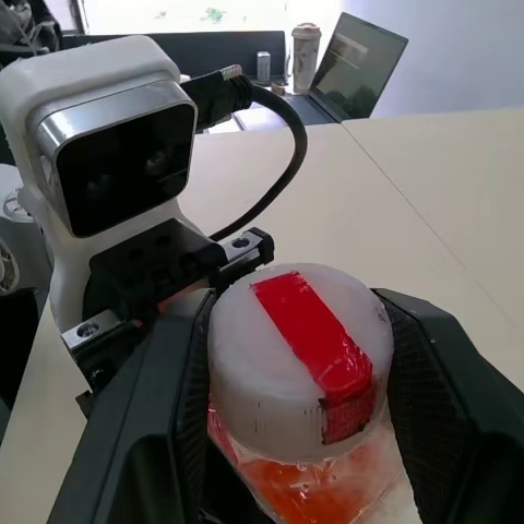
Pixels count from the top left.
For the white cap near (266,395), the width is 3.4 cm.
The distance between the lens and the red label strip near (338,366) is 7.7 cm.
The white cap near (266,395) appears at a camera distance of 7.5 cm.
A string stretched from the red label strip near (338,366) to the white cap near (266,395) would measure 1.4 cm.
